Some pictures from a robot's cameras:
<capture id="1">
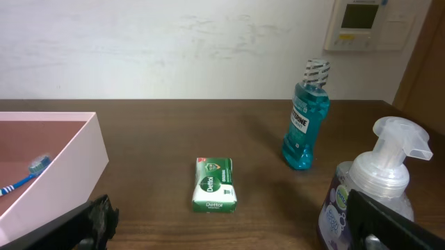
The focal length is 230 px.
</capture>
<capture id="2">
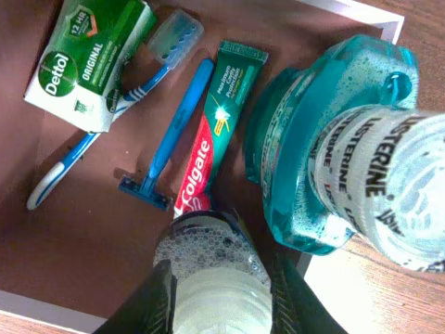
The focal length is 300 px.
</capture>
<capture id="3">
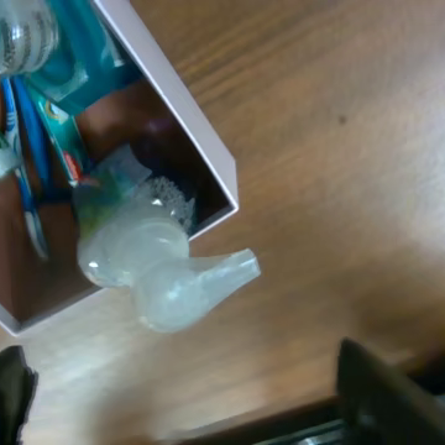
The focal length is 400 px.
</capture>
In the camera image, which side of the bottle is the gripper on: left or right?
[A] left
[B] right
B

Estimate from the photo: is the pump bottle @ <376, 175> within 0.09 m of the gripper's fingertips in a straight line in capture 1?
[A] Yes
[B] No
B

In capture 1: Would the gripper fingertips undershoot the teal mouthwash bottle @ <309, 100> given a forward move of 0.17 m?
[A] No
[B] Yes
B

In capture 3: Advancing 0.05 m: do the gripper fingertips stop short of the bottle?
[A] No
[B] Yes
B

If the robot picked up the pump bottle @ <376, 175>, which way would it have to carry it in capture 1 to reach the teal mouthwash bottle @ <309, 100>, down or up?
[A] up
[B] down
A

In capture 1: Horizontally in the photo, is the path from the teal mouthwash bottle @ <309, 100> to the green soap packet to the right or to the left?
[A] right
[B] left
B

